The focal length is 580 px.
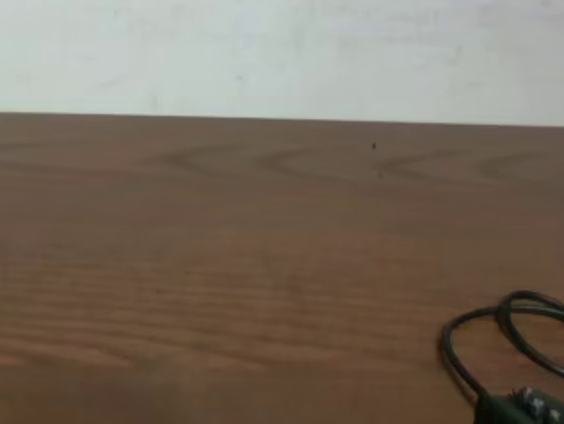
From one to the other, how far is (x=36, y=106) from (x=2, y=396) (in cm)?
38.1

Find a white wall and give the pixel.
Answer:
(232, 4)

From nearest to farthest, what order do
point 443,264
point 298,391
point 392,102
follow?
1. point 298,391
2. point 443,264
3. point 392,102

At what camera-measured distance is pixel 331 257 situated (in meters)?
0.416

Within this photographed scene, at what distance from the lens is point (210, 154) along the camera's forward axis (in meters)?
0.539

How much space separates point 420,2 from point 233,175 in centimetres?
25.1

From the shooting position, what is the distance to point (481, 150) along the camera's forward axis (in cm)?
59.0

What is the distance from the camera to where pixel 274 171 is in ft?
1.698

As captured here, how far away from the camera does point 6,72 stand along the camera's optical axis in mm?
561

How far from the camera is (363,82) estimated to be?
23.95 inches

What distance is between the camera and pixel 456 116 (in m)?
0.638

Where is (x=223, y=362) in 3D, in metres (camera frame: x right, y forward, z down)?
(-0.034, 0.321, 0.084)

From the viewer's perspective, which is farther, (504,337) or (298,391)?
(504,337)

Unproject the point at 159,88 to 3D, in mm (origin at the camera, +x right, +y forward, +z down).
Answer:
(-127, 586, -127)

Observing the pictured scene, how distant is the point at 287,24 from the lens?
1.866ft

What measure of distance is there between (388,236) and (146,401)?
0.746 ft

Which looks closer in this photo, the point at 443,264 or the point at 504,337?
the point at 504,337

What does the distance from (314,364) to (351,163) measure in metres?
0.259
